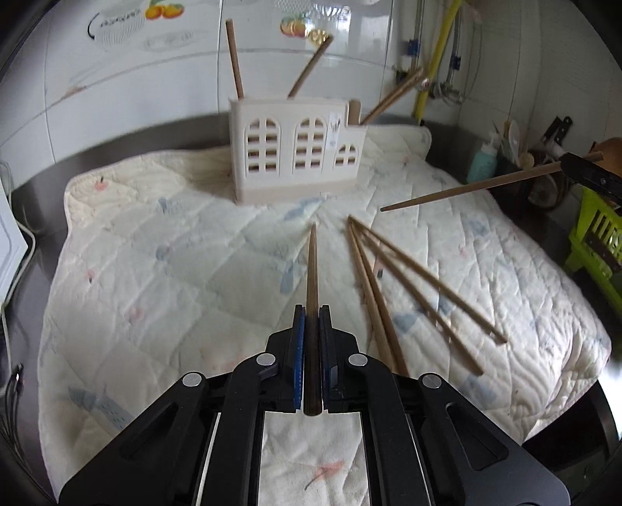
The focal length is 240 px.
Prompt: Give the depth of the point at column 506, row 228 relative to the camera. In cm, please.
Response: 34.5cm

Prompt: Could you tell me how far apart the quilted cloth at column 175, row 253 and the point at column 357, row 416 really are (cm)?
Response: 23.5cm

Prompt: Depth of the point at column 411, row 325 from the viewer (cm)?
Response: 19.2cm

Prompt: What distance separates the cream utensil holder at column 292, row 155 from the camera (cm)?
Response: 29.2cm

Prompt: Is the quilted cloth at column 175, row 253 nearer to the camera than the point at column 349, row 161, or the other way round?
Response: the quilted cloth at column 175, row 253

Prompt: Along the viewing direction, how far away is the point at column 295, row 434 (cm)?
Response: 12.2cm

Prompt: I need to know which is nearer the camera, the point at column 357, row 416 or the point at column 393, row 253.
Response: the point at column 357, row 416

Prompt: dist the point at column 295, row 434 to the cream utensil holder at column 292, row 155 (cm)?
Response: 29.6cm

